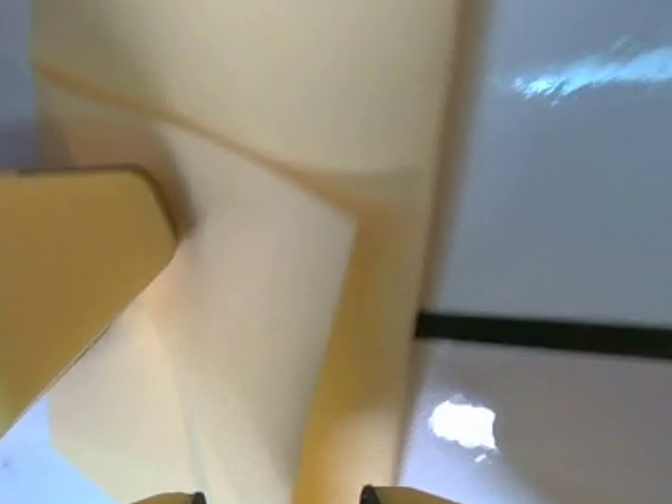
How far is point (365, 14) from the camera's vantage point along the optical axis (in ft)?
0.317

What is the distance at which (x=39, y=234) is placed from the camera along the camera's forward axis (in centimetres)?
9.8

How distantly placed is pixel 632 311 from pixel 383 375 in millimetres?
37

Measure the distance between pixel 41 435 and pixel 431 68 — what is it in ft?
0.457

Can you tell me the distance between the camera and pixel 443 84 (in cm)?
9.3

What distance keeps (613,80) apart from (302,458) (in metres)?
0.075

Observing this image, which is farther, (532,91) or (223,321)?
(223,321)

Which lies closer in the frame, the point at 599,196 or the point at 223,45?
the point at 599,196

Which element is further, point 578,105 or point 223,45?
point 223,45

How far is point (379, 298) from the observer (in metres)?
0.106

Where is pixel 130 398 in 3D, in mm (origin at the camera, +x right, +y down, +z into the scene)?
(-42, 30, 152)

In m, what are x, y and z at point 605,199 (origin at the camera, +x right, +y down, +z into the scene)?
(0.029, -0.006, 0.084)

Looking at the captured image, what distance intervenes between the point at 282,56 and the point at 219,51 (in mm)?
13

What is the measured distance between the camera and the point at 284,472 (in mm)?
128

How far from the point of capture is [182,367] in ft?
0.455

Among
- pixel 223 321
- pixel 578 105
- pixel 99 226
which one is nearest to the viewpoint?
pixel 578 105

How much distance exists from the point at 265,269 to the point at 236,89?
2.8 cm

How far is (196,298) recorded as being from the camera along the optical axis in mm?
131

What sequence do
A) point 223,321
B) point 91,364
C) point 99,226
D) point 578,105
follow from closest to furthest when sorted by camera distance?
point 578,105 < point 99,226 < point 223,321 < point 91,364

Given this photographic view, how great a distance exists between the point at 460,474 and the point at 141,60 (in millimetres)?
82

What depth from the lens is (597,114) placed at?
0.272 ft

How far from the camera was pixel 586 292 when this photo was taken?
8.8 centimetres

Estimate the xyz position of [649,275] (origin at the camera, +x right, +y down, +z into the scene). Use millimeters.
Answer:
(33, 2, 84)
